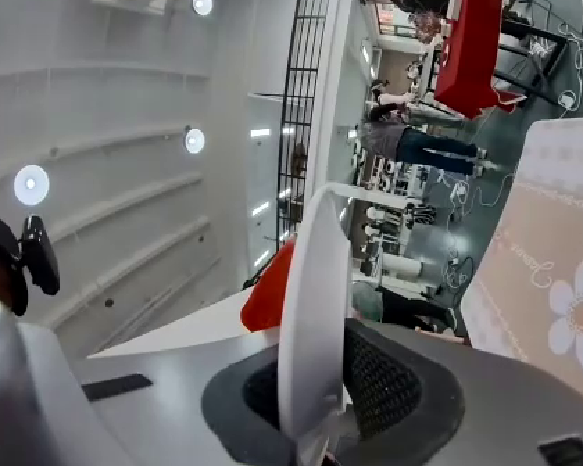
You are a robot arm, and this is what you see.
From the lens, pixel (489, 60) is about 0.5 m away.
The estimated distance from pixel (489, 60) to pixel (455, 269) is 1.9 m.
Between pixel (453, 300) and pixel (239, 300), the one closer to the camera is pixel (453, 300).
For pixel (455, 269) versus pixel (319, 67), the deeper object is pixel (319, 67).
